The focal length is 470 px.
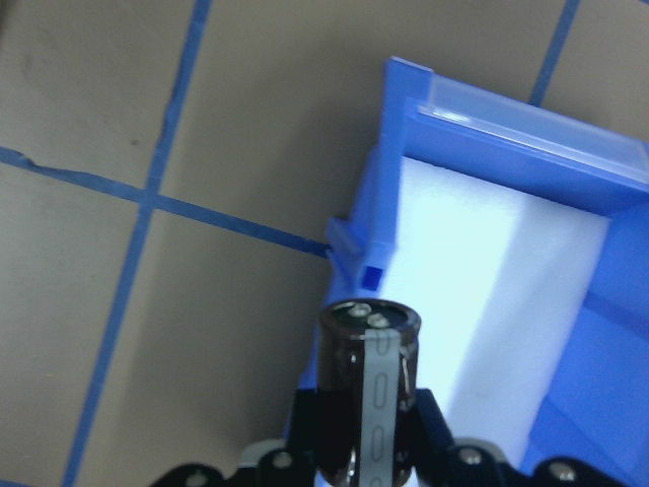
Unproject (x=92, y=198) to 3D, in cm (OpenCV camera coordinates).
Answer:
(-16.2, -2.9, 32.0)

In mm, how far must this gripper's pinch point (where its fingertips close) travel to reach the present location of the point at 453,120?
178

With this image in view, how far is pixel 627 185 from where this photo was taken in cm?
30.2

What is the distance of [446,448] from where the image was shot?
0.383 feet

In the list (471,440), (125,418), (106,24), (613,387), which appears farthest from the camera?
(125,418)

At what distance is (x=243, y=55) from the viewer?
31.1 cm

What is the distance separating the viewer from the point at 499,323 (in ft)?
1.19

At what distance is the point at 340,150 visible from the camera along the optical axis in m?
0.33

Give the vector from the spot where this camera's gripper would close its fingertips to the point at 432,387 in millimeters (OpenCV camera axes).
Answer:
(69, 55, 209)

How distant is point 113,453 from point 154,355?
87 mm

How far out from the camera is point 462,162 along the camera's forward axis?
0.32 metres

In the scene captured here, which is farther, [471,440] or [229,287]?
[229,287]

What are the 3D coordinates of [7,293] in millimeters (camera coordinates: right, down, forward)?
(-226, 37, 327)

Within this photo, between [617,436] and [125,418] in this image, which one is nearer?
[617,436]

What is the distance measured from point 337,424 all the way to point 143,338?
24.8 cm

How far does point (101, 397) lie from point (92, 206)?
0.470ft

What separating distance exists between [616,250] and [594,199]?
4.5cm

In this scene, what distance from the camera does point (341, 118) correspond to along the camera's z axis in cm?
32.6

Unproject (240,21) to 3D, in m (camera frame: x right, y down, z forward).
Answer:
(-0.059, -0.143, 0.307)

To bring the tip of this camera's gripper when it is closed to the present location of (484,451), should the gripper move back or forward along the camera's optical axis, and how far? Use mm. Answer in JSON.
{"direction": "back", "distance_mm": 47}

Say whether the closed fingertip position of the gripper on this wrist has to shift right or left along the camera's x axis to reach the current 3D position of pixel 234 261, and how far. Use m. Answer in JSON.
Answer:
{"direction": "left", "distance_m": 0.080}

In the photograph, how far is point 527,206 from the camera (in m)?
0.35

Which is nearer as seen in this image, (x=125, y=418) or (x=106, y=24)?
(x=106, y=24)

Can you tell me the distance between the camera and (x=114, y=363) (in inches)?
13.57

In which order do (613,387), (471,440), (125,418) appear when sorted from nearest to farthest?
1. (471,440)
2. (613,387)
3. (125,418)

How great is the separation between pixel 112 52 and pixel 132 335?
19.5 centimetres

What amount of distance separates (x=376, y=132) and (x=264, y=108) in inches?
3.14
